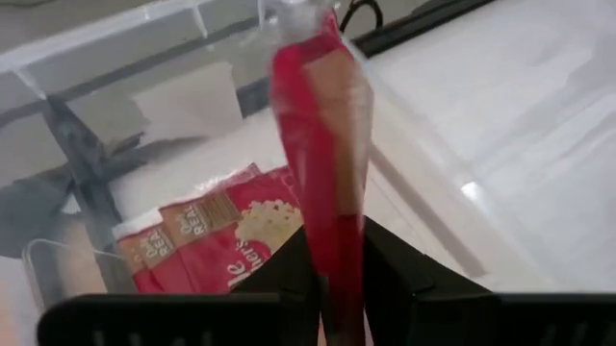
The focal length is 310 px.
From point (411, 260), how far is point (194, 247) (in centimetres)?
18.8

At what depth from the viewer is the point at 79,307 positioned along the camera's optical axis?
0.035 meters

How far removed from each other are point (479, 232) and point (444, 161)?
7.3 centimetres

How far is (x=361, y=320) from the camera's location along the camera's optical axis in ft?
0.271

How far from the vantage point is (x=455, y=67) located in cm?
36.0

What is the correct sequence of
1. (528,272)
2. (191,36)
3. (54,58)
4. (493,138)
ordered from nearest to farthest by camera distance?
(54,58), (191,36), (528,272), (493,138)

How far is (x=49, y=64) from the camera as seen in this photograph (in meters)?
0.148

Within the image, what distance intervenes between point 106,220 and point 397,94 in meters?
0.305

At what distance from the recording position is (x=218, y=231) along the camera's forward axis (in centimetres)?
22.7

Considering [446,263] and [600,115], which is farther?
[600,115]

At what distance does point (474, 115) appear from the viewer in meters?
0.330

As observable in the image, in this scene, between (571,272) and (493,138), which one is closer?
(571,272)

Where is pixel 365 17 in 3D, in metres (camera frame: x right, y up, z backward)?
(0.069, 0.200, -0.391)

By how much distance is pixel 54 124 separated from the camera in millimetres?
167

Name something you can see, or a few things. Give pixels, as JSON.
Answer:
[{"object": "red popcorn bag", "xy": [322, 144]}]

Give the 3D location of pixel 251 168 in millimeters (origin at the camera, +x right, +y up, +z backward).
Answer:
(-53, 7, -279)

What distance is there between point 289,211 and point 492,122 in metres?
0.242

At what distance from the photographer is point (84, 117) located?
17.4cm
